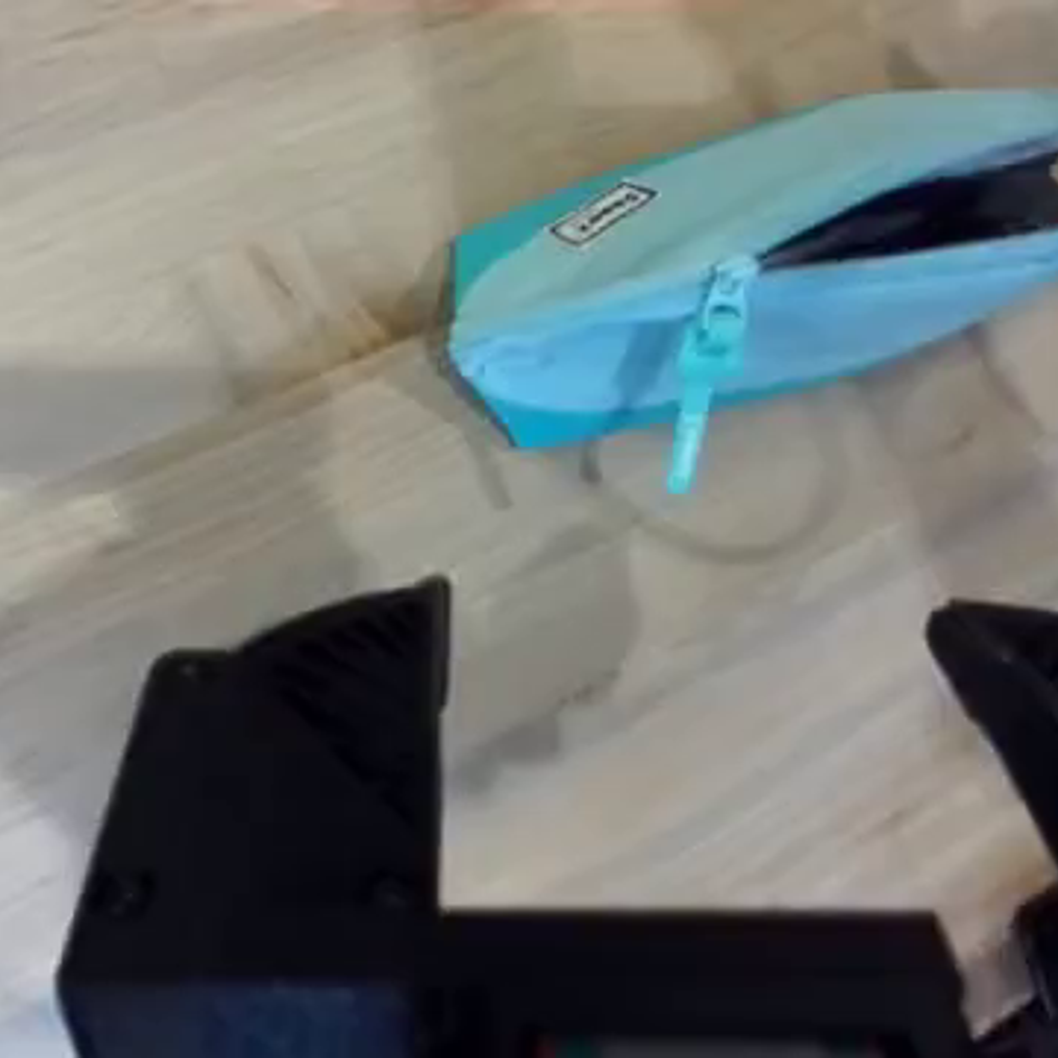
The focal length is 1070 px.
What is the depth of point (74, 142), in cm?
32.3
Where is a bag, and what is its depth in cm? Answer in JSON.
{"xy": [759, 263], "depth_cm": 29.7}
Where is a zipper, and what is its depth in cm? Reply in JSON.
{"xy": [712, 342], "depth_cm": 29.9}
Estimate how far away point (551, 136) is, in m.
0.38
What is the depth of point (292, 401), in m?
0.35
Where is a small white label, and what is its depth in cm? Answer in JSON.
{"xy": [589, 221], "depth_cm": 33.0}
